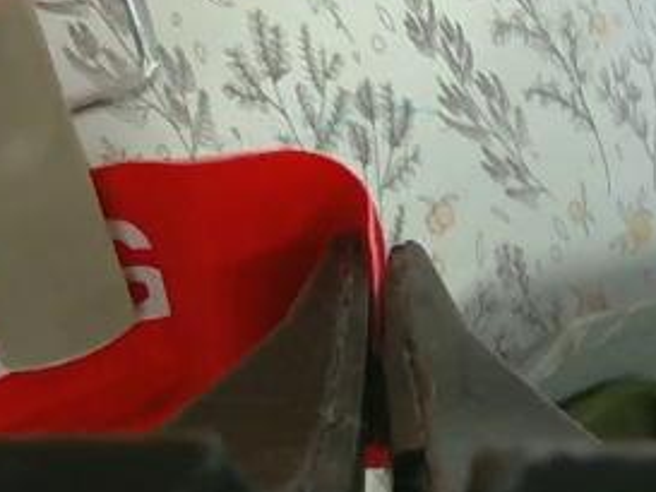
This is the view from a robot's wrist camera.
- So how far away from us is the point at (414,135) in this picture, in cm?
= 39.4
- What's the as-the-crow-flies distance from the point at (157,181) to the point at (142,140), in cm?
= 17.7
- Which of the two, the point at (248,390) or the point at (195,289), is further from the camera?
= point at (195,289)
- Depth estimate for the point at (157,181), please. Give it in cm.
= 15.8
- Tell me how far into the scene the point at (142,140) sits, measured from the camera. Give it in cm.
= 33.0
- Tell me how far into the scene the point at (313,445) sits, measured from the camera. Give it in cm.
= 7.8
